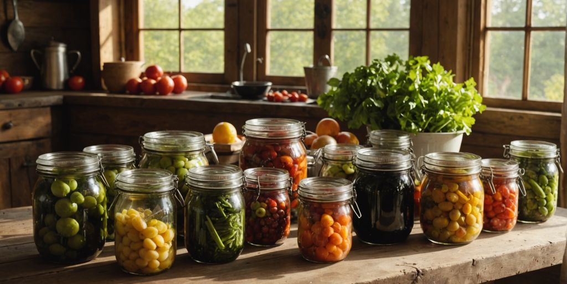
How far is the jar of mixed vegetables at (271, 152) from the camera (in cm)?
147.1
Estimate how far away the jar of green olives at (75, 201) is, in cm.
123.1
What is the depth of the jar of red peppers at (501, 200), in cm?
147.2
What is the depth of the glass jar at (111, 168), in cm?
140.5
